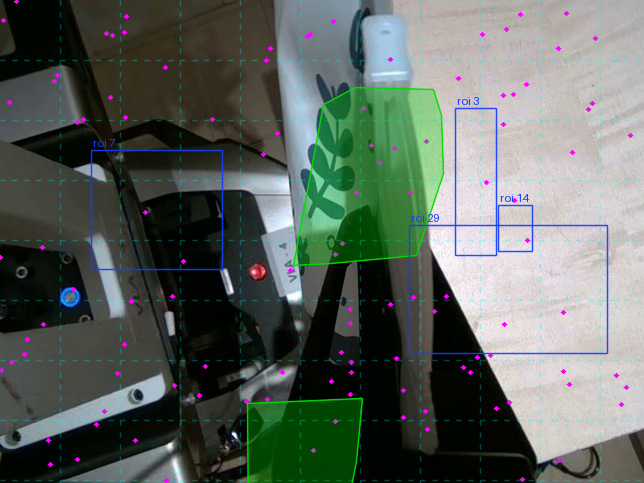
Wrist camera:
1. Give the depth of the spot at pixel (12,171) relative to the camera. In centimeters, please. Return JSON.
{"value_cm": 25.7}
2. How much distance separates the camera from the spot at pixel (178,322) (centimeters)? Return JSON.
{"value_cm": 45.6}
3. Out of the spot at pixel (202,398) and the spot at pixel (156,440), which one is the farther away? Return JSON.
{"value": "spot at pixel (202,398)"}
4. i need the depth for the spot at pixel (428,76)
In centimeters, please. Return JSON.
{"value_cm": 24.1}
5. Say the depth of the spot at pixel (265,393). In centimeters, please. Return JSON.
{"value_cm": 73.2}
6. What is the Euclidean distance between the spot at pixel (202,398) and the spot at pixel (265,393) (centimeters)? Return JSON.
{"value_cm": 12.4}
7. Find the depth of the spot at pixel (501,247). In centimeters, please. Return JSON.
{"value_cm": 23.2}
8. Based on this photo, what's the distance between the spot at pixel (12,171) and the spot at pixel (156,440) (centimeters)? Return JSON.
{"value_cm": 22.2}
